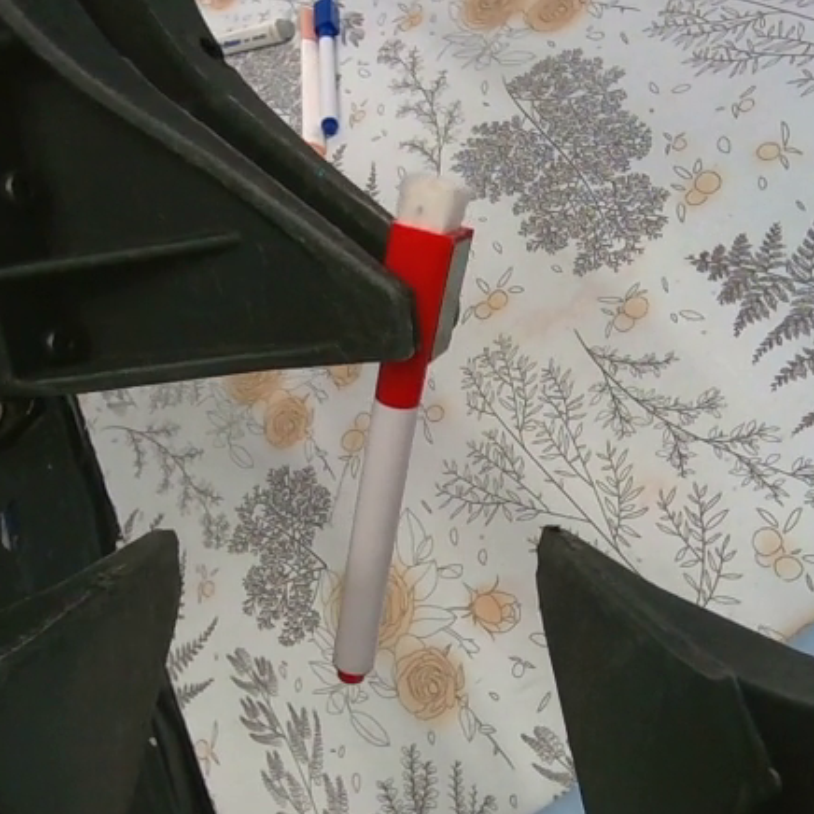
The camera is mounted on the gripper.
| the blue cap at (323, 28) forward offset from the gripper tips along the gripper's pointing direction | 15.8 inches. |
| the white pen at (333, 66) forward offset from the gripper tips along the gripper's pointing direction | 14.9 inches. |
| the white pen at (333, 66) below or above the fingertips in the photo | Above. |
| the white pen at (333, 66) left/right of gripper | Left. |
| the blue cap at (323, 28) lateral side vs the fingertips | Left. |
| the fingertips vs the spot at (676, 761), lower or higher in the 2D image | Higher. |
